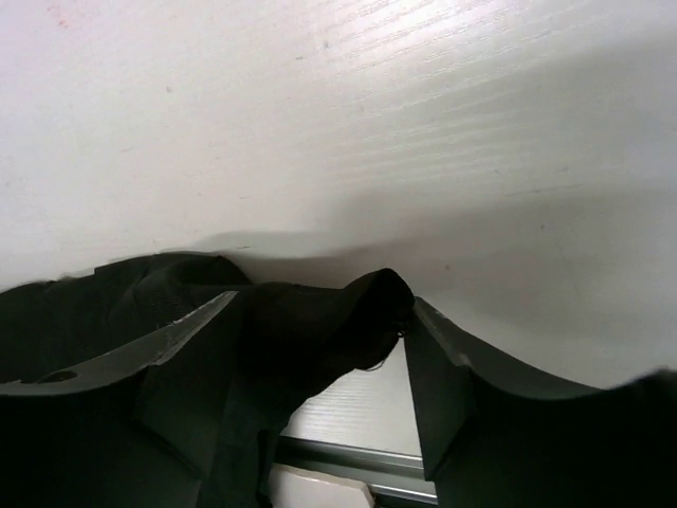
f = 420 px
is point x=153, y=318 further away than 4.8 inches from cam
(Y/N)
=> Y.
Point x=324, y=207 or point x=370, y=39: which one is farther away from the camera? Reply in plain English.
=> The more distant is point x=324, y=207.
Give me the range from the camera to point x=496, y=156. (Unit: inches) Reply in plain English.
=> The camera is 5.7 inches from point x=496, y=156.
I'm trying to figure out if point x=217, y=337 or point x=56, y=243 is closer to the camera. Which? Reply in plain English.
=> Looks like point x=217, y=337.
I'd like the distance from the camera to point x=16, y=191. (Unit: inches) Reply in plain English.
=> About 10.4 inches from the camera.
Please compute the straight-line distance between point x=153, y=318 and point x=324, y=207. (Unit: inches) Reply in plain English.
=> 4.2 inches or so.
